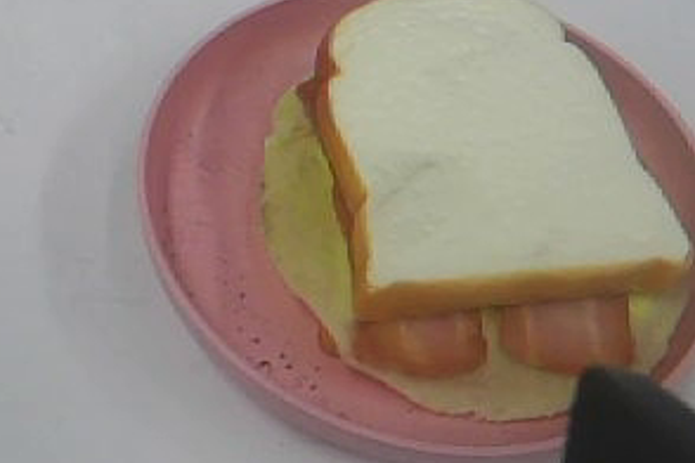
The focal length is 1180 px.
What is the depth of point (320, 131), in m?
0.420
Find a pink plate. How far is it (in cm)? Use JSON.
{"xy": [209, 124], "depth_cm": 45.5}
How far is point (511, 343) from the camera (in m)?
0.385
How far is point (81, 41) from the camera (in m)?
0.499
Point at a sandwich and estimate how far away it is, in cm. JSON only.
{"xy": [476, 239], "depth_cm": 37.6}
